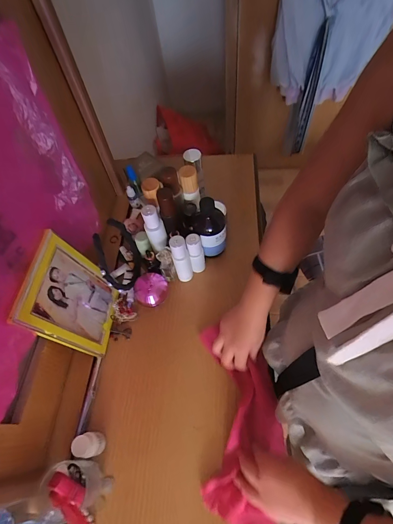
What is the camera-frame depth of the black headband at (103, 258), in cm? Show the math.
Edges: (107, 220), (131, 288)
True span parallel to the image plane ≈ 15.7 cm
Apparent span = √((131 - 107)² + (288 - 220)²) = 72 px
Focal length ≈ 290 px
Distance from the camera = focal length · true span / apparent span = 290 · 15.7 / 72 = 63.2 cm
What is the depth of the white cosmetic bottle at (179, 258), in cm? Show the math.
Edges: (174, 235), (187, 282)
True span parallel to the image plane ≈ 10.3 cm
Apparent span = √((187 - 174)² + (282 - 235)²) = 49 px
Distance from the camera = focal length · true span / apparent span = 290 · 10.3 / 49 = 61.0 cm
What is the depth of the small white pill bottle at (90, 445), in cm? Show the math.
Edges: (70, 445), (105, 445)
True span parallel to the image plane ≈ 6.1 cm
Apparent span = 105 - 70 = 35 px
Distance from the camera = focal length · true span / apparent span = 290 · 6.1 / 35 = 50.5 cm
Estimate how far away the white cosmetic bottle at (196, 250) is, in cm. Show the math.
Edges: (191, 233), (201, 272)
True span parallel to the image plane ≈ 8.9 cm
Apparent span = √((201 - 191)² + (272 - 233)²) = 40 px
Distance from the camera = focal length · true span / apparent span = 290 · 8.9 / 40 = 64.5 cm
